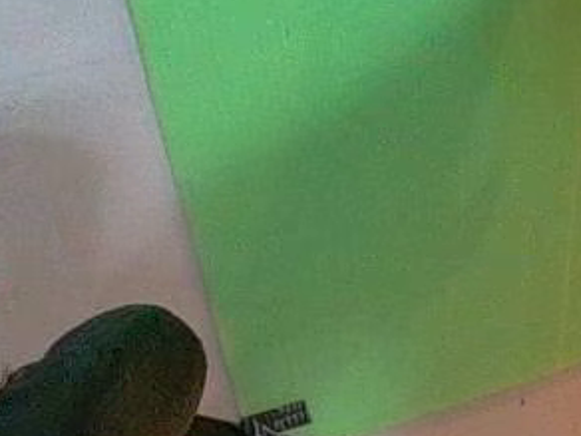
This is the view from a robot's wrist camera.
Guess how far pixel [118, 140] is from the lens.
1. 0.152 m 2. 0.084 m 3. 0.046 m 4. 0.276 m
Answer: 4.
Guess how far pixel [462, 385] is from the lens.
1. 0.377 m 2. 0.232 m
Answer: 1.
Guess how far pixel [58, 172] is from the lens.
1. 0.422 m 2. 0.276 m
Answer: 2.
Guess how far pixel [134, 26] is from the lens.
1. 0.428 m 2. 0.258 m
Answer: 2.
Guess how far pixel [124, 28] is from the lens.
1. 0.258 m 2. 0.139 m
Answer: 1.
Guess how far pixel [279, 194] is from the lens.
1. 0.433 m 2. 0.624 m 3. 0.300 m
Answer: 3.
